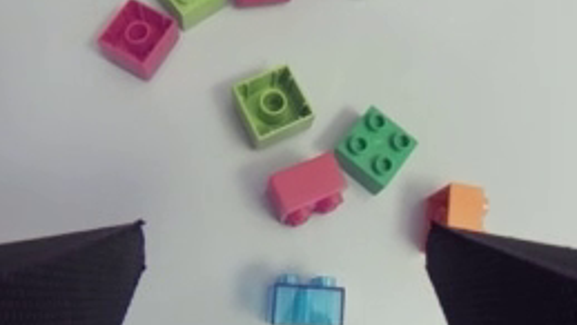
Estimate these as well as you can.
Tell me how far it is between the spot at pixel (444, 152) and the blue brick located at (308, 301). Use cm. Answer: Straight line: 11.8 cm.
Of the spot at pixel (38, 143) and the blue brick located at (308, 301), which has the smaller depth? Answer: The blue brick located at (308, 301) is nearer.
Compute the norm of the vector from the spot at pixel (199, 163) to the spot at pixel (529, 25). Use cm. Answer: I'd say 23.5 cm.
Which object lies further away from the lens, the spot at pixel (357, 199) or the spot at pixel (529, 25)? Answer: The spot at pixel (529, 25) is deeper.
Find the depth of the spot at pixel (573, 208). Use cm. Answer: 27.5 cm from the camera.
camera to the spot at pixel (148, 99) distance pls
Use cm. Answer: Around 26.7 cm.
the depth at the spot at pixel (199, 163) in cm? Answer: Approximately 26.1 cm.
